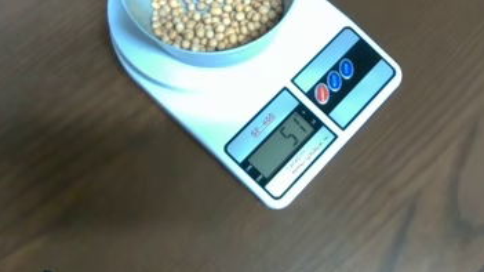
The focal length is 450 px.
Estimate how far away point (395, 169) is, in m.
0.35
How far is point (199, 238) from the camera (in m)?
0.33
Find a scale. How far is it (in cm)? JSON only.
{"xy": [273, 109], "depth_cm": 33.7}
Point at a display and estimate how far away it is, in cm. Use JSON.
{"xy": [295, 130], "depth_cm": 33.8}
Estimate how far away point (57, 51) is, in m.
0.36
